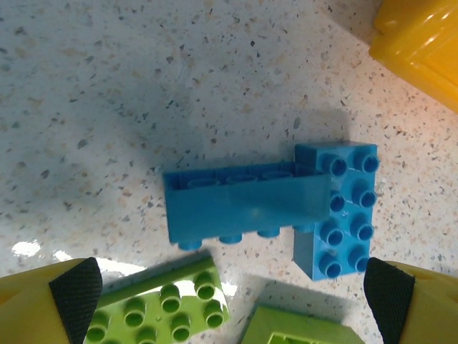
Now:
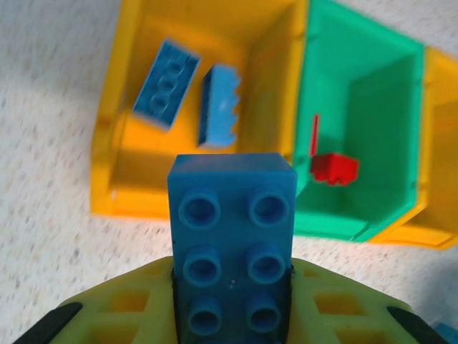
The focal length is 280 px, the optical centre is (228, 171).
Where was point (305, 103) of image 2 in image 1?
out of view
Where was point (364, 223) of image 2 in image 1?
out of view
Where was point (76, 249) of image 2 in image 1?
[298, 118]
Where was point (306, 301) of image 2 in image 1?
on the gripper
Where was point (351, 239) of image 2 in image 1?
out of view
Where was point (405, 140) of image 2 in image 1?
out of view
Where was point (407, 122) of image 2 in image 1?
out of view
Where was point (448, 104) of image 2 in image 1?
out of view
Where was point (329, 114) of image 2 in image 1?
out of view
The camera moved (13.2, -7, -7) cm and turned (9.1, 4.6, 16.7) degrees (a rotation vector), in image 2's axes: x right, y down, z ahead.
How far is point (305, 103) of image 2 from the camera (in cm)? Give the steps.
In image 1: out of view, so can't triangulate
Depth by eye ≈ 18.9 cm
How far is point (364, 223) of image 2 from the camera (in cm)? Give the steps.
In image 1: out of view, so can't triangulate
Depth by eye ≈ 24.6 cm
